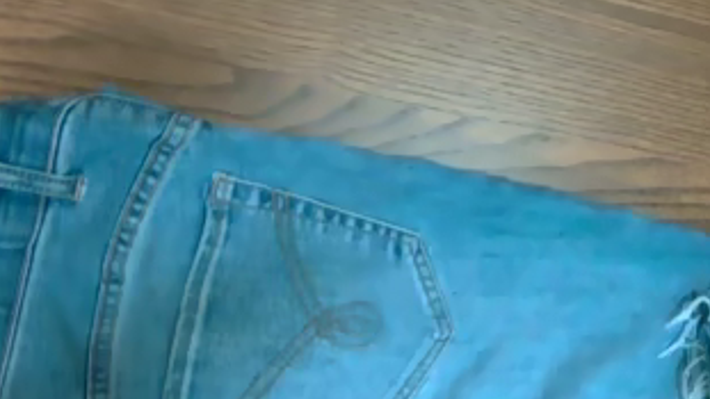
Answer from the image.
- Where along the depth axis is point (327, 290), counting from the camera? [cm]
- Seen from the camera, point (327, 290) lies at a depth of 42.8 cm.
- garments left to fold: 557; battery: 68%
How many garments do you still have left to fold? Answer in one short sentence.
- I have 557 garments left to fold.
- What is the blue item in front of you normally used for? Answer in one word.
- Wearing
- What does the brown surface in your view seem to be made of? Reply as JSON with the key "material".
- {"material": "wood"}
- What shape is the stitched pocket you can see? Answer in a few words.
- Five-sided, with a pointed bottom
